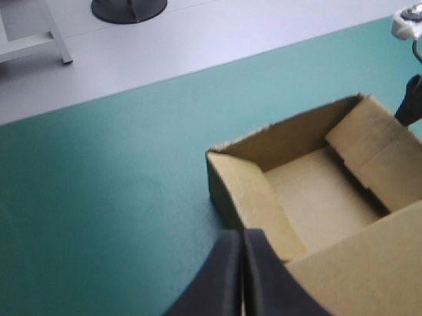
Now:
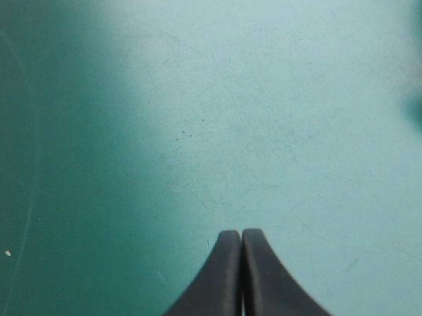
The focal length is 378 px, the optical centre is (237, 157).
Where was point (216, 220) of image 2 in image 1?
out of view
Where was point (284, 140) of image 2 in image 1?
hidden
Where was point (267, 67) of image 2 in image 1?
hidden
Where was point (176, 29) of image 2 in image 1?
[155, 174]
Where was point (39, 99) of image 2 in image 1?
[31, 265]
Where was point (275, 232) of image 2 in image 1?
out of view
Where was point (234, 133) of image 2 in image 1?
hidden
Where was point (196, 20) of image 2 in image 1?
[172, 162]
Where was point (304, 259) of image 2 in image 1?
out of view
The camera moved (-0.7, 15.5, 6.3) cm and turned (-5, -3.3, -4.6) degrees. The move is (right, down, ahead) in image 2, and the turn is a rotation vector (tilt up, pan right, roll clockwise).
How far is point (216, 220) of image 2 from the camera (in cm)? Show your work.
Match in image 1: out of view, so can't triangulate
Depth by eye ≈ 40.1 cm
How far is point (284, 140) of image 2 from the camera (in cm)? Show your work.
Match in image 1: hidden, so can't triangulate
Depth by eye ≈ 45.8 cm
